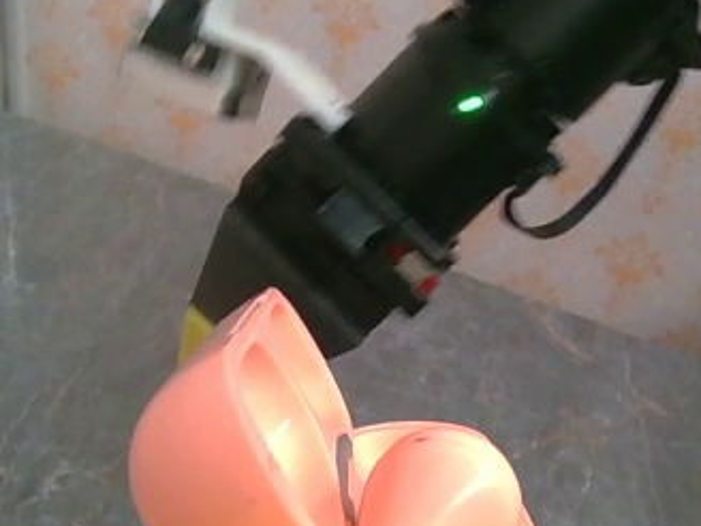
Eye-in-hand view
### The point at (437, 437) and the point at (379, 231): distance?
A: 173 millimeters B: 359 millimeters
A

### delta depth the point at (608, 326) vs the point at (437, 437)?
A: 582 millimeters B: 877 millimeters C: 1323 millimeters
A

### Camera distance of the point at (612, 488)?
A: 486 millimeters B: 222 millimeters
A

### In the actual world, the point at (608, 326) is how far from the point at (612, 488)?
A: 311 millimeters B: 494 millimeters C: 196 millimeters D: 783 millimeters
C

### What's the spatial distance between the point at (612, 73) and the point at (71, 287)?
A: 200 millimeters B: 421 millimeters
B

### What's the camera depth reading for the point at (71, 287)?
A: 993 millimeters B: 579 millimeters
B

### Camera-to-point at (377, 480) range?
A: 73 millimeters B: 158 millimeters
A

